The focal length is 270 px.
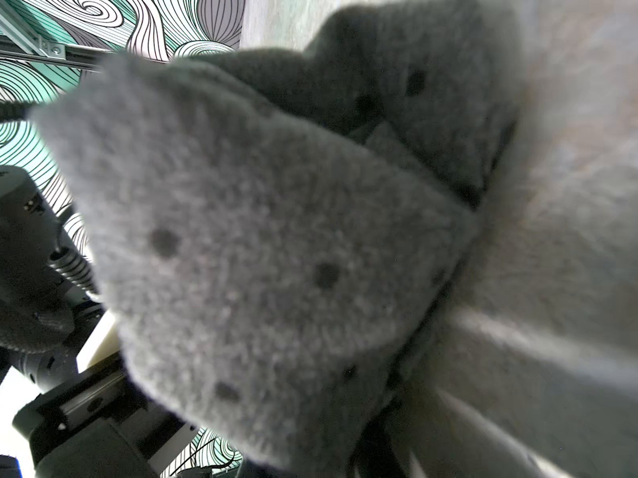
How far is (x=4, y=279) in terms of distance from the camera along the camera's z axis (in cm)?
13.8

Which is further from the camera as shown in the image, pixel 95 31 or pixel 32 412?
pixel 95 31

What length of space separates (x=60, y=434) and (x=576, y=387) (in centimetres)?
16.0

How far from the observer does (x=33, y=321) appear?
0.484 feet

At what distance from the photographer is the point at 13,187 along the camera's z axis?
13.2 centimetres

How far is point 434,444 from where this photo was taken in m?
0.074

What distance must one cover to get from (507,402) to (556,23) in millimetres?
65

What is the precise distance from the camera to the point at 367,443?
0.071 m

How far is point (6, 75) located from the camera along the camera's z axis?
54.4 centimetres

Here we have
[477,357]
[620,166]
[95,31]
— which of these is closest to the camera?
[620,166]

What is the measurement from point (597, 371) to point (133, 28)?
0.768 meters

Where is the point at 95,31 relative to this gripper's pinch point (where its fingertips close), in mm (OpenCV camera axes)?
(-457, -447, 440)

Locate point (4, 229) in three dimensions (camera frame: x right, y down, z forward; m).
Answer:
(-0.158, -0.004, 0.131)

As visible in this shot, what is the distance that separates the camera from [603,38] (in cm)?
3.9

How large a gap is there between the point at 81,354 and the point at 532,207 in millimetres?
189

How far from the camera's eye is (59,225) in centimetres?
16.0

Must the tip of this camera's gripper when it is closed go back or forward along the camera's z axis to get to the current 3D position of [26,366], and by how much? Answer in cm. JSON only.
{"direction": "forward", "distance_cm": 5.3}

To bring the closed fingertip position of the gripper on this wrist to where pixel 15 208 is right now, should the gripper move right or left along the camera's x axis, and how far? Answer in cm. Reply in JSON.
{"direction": "left", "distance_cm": 15.3}

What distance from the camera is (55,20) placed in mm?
506

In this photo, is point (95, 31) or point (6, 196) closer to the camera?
point (6, 196)

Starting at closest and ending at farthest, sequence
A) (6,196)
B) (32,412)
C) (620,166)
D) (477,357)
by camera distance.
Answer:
(620,166) < (477,357) < (32,412) < (6,196)

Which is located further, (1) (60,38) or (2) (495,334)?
(1) (60,38)

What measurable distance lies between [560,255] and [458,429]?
0.153 ft

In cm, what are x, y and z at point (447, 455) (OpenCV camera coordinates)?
(3.3, 5.2, 7.0)

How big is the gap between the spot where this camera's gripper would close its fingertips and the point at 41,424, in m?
0.103

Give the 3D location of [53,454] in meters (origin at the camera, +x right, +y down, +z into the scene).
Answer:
(-0.092, 0.069, 0.091)

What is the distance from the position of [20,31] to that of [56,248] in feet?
2.108
